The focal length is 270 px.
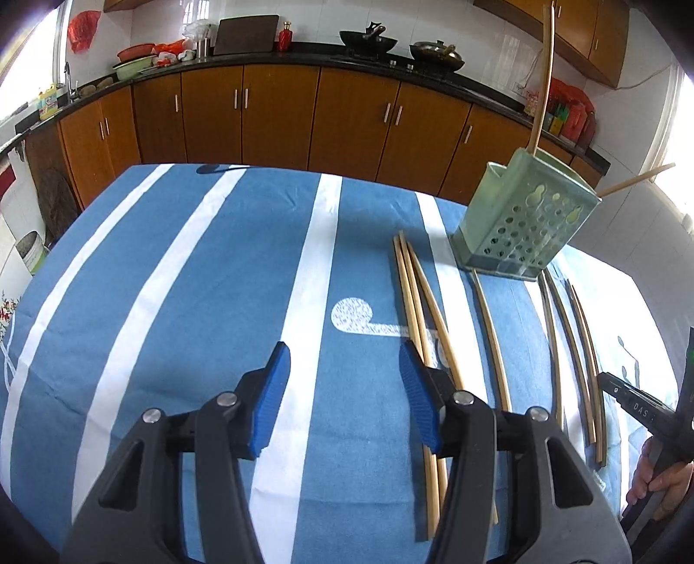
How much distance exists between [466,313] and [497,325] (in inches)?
1.41

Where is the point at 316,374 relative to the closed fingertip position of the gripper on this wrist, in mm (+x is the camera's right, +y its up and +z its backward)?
(-19, -25, -36)

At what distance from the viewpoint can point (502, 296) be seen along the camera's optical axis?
0.25 m

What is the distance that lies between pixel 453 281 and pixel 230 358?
20.9 centimetres

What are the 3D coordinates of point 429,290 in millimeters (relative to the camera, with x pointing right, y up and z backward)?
(73, -6, -228)

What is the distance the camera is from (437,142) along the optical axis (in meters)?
1.18

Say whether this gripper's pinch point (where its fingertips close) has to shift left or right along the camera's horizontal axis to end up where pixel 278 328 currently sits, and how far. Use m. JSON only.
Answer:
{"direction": "left", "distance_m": 0.048}

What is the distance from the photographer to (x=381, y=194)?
1.077ft

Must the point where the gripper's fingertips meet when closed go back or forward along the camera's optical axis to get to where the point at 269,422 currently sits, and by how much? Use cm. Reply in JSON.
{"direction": "back", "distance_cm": 5.0}

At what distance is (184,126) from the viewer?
1.08 m

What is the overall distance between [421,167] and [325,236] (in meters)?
1.26

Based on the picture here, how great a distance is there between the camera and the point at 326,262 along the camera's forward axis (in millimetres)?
234

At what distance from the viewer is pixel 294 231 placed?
254 millimetres

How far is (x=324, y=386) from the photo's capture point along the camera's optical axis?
162mm

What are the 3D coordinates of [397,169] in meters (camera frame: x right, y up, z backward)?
(0.270, 0.607, -1.322)

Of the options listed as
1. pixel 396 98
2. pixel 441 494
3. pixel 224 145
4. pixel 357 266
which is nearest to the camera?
pixel 441 494

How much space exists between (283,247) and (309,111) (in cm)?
117.0

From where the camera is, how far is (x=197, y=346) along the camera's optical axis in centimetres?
16.1

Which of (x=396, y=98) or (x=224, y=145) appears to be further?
(x=224, y=145)

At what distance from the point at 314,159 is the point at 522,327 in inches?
51.90

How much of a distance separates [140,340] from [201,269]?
0.08m

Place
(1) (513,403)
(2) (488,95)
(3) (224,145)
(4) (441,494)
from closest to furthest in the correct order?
(4) (441,494)
(1) (513,403)
(3) (224,145)
(2) (488,95)

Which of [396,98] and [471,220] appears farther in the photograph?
[396,98]

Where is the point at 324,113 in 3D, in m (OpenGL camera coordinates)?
(-0.106, 0.815, -1.094)

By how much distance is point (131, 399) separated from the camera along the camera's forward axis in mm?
122

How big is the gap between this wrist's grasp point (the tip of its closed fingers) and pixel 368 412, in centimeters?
5.5
